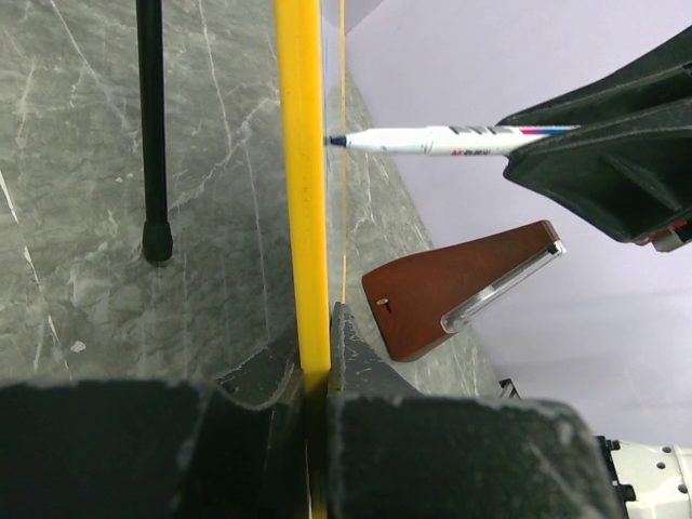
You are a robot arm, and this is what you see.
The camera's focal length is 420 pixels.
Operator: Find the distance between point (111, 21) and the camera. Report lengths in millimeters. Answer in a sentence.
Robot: In camera coordinates, point (111, 21) has a depth of 348 millimeters.
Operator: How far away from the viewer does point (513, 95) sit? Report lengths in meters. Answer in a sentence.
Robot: The camera is separated from point (513, 95) by 0.673 meters.
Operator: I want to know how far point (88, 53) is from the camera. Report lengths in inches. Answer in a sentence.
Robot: Point (88, 53) is at a depth of 12.4 inches.
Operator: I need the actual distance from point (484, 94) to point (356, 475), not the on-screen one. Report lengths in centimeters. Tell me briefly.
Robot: Straight-line distance, point (484, 94) to point (356, 475): 76.1 centimeters.
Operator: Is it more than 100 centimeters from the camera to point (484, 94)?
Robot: No
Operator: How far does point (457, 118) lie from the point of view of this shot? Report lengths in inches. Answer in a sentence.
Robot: The estimated depth of point (457, 118) from the camera is 28.4 inches.
